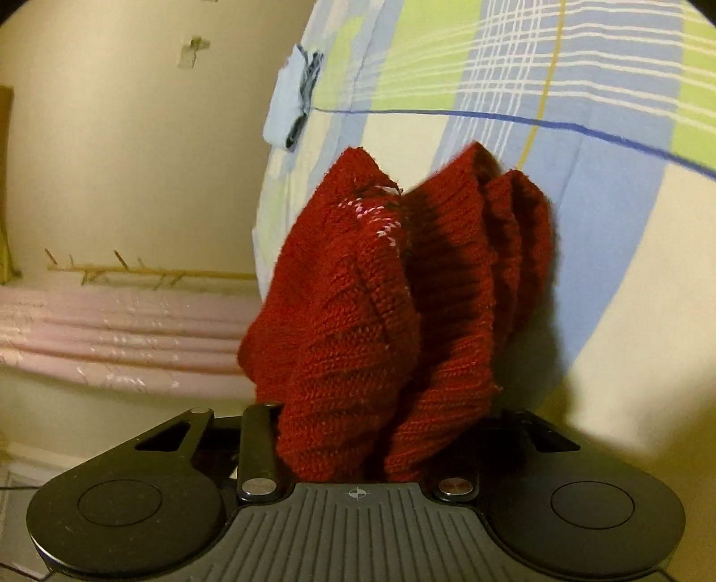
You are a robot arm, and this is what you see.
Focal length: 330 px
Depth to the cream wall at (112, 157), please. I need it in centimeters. Approximately 124.5 centimeters.
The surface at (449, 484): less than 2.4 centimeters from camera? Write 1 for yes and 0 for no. 0
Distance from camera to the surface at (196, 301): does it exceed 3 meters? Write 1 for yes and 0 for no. 0
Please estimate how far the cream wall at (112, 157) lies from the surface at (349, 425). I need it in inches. Approximately 75.6 inches.
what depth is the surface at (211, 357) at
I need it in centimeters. Approximately 114.9 centimeters.
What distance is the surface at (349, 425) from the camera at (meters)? Approximately 0.066 meters.
